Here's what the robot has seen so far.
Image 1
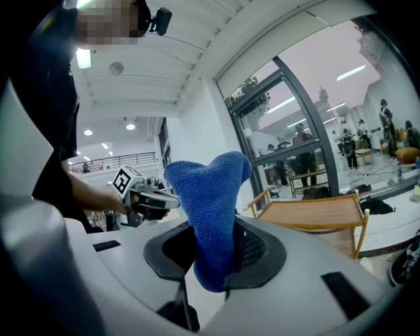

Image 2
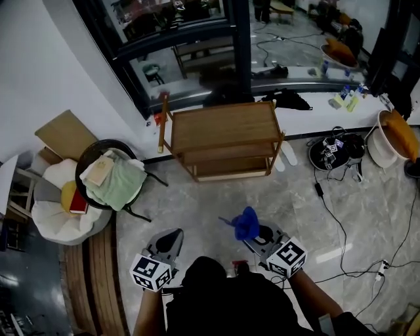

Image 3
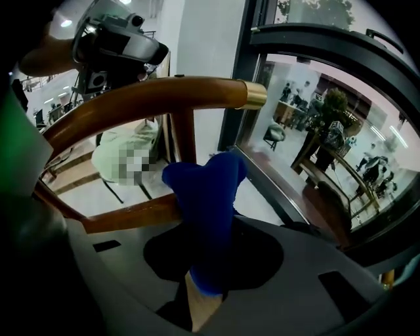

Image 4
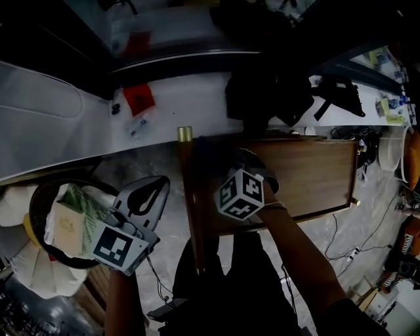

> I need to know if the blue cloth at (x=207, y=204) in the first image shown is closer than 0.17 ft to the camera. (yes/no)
no
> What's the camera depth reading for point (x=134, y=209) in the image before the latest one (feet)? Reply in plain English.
Close to 0.4 ft.
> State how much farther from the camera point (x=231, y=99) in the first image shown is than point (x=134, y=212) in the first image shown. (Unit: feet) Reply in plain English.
Point (x=231, y=99) in the first image shown is 3.5 ft farther back.
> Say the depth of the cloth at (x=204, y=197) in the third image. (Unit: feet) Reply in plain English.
Estimated at 0.3 ft.
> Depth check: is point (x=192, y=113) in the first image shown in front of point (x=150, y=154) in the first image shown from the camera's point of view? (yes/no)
yes
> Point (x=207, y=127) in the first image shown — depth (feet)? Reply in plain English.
Looks like 4.6 ft.
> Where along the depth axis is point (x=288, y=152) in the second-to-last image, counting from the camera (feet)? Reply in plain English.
It's 5.8 ft away.
